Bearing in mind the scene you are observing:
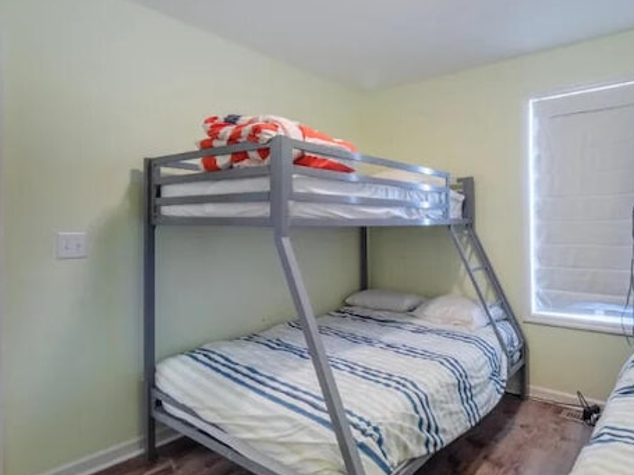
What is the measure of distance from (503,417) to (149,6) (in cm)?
309

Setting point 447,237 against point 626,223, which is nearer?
point 626,223

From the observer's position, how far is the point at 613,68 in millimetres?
2579

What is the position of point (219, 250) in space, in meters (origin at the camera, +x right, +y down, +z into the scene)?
(-0.59, 0.08, 2.59)

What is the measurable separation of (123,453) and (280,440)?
1.16m

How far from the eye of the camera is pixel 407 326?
2.75m

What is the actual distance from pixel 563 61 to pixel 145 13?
2510 mm

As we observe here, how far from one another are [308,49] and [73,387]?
2366 mm

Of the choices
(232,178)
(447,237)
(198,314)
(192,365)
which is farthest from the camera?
(447,237)

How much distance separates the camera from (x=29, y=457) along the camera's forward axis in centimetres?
187

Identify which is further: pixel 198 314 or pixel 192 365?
pixel 198 314

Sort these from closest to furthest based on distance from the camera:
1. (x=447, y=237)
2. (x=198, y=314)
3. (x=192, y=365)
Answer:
(x=192, y=365)
(x=198, y=314)
(x=447, y=237)

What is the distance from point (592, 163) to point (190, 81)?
2494 millimetres

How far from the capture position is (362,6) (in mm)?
2283

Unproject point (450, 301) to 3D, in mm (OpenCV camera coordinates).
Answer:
(922, 446, 2889)

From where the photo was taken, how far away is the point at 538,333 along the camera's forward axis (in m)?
2.85

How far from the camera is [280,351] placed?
223 centimetres

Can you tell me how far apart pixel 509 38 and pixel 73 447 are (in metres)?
3.26

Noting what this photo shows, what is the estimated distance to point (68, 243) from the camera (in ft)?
6.59

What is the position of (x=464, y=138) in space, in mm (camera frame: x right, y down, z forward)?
(1095, -725, 3169)

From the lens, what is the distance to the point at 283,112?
3034 mm

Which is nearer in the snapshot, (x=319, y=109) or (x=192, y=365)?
(x=192, y=365)

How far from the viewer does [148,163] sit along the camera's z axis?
2.19 meters
